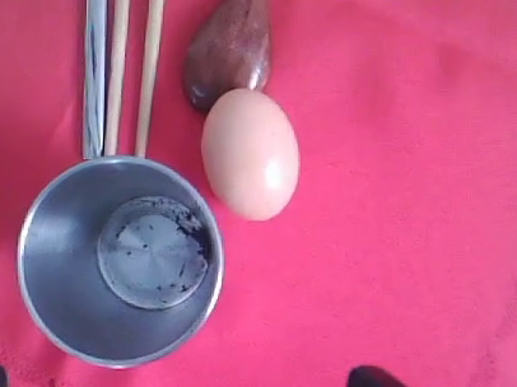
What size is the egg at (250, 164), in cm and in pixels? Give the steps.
Actual size ≈ 5.6 cm
Endpoints: (250, 91), (250, 219)
Apparent size = 219 - 91 = 128 px
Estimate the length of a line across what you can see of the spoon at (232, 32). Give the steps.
Actual size ≈ 3.3 cm
Endpoints: (197, 32), (269, 34)
Apparent size = √((269 - 197)² + (34 - 32)²) = 72 px
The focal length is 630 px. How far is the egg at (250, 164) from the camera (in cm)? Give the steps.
Distance = focal length × actual size / apparent size = 630 × 5.6 / 128 = 27.6 cm
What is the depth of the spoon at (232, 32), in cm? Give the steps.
Distance = focal length × actual size / apparent size = 630 × 3.3 / 72 = 28.9 cm
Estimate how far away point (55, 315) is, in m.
0.245
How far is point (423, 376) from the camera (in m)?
0.292
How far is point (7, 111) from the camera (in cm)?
31.9
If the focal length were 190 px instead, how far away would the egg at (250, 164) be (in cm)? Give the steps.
Distance = focal length × actual size / apparent size = 190 × 5.6 / 128 = 8.3 cm
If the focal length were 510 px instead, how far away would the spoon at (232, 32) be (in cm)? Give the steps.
Distance = focal length × actual size / apparent size = 510 × 3.3 / 72 = 23.4 cm
